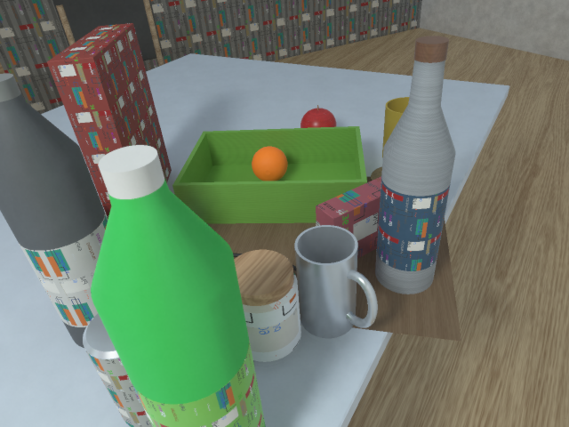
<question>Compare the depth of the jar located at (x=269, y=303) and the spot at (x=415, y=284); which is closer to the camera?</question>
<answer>The jar located at (x=269, y=303).</answer>
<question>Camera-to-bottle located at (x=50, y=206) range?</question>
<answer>39.6 centimeters.</answer>
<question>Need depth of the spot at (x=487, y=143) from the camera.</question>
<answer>225.7 centimeters.</answer>
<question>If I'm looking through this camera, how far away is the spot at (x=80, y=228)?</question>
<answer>42.4 centimeters.</answer>
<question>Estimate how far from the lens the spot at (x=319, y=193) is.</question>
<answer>64.7 centimeters.</answer>
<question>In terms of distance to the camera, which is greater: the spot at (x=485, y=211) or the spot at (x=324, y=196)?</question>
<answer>The spot at (x=485, y=211).</answer>
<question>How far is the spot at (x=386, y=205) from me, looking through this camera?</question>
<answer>48.9 centimeters.</answer>
